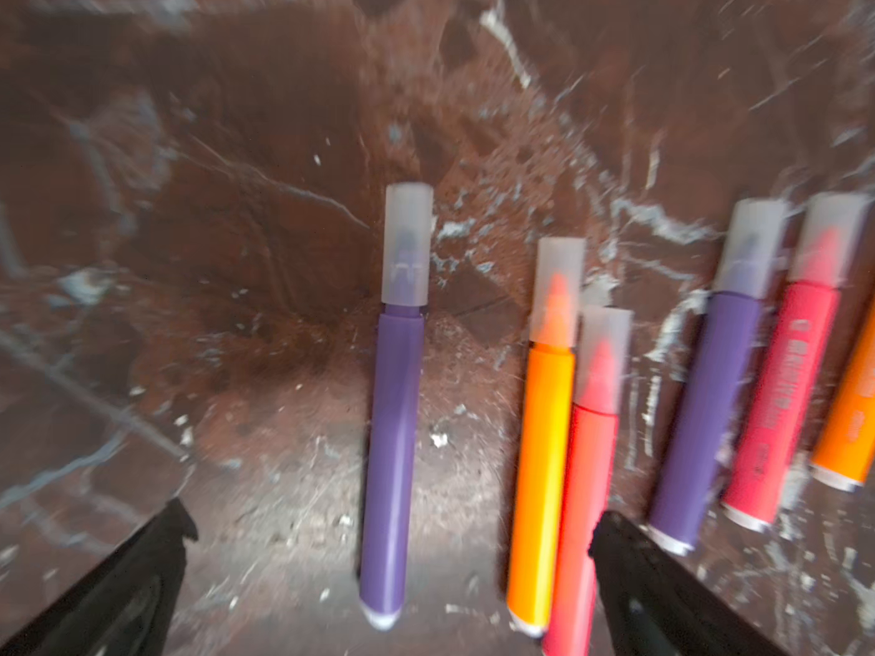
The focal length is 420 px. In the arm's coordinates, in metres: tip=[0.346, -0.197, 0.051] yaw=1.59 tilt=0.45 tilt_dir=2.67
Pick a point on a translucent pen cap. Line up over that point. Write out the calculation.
Translucent pen cap: at (408, 196)
Spot straight below the gripper: (349, 442)
Offset right in the picture ~ 0.018 m
Offset up in the picture ~ 0.078 m
Picture right, in the arm's axes = (cos(yaw), sin(yaw)) = (cos(1.59), sin(1.59)) = (-0.019, 1.000)
Picture up, in the arm's axes = (-sin(yaw), cos(yaw)) = (-1.000, -0.019)
Move = offset right * picture right + offset up * picture up = 0.018 * (-0.019, 1.000) + 0.078 * (-1.000, -0.019) = (-0.078, 0.017) m
Goal = tip + move = (0.346, -0.197) + (-0.078, 0.017) = (0.268, -0.180) m
Distance to move = sqrt((-0.078)**2 + 0.017**2) = 0.080 m
Lined up to begin with (within 0.02 m)? 0.080 >= 0.02, so no
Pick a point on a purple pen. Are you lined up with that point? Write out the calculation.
Purple pen: at (757, 225)
Spot straight below the gripper: (349, 442)
Offset right in the picture ~ 0.161 m
Offset up in the picture ~ 0.072 m
Picture right, in the arm's axes = (cos(yaw), sin(yaw)) = (cos(1.59), sin(1.59)) = (-0.019, 1.000)
Picture up, in the arm's axes = (-sin(yaw), cos(yaw)) = (-1.000, -0.019)
Move = offset right * picture right + offset up * picture up = 0.161 * (-0.019, 1.000) + 0.072 * (-1.000, -0.019) = (-0.075, 0.160) m
Goal = tip + move = (0.346, -0.197) + (-0.075, 0.160) = (0.271, -0.037) m
Distance to move = sqrt((-0.075)**2 + 0.160**2) = 0.177 m
Lined up (within 0.02 m)? 0.177 >= 0.02, so no
